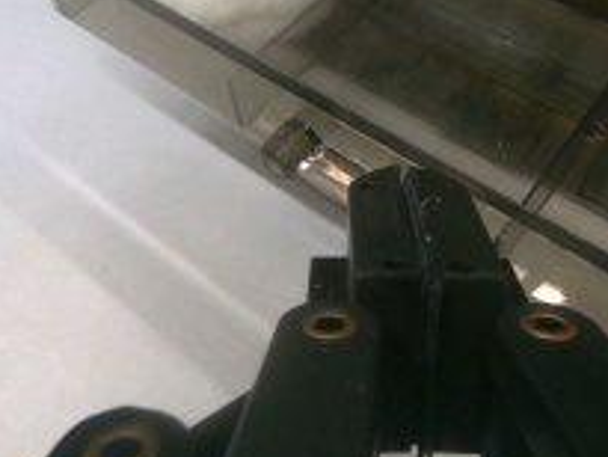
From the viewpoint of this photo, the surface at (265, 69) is 13.6 centimetres away.
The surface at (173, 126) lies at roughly 25.4 centimetres from the camera.
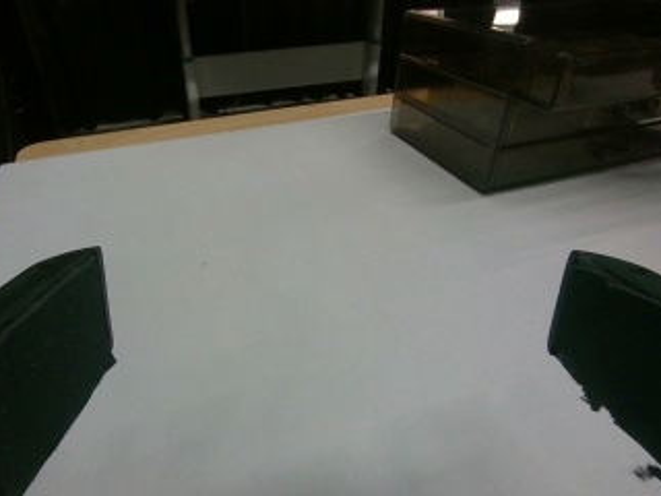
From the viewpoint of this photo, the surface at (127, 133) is 46.2 centimetres away.
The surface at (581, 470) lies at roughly 17.1 centimetres from the camera.
